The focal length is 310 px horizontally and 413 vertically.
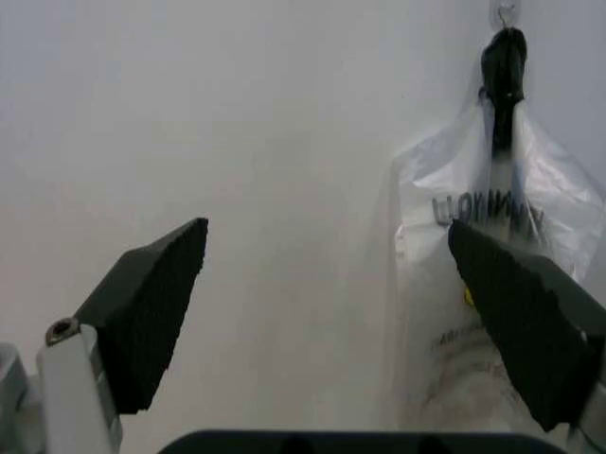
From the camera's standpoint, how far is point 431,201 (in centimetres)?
38.4

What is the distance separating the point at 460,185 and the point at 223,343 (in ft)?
1.237

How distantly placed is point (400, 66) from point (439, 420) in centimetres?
39.0

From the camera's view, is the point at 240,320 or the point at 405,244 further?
the point at 240,320

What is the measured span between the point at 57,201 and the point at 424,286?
1.674ft

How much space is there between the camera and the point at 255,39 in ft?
1.334

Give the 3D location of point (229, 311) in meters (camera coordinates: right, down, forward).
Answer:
(-0.110, 0.094, 0.470)

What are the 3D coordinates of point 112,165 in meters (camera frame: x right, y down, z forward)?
(-0.266, -0.067, 0.429)

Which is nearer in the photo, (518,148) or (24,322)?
(518,148)

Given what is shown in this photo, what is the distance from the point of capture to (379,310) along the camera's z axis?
0.474m

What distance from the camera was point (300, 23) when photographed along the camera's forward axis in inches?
15.93

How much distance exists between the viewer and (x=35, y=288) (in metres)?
0.456

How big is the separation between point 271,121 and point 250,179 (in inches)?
2.64

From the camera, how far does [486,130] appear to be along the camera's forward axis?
394 millimetres

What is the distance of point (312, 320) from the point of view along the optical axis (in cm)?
47.5

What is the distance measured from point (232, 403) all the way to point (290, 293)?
0.170 m

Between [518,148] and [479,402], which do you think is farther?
[479,402]

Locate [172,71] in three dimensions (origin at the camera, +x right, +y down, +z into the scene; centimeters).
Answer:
(-17.3, -16.0, 41.1)

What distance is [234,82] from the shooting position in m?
0.415

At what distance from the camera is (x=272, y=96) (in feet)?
1.376

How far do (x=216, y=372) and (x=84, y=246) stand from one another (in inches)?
9.49
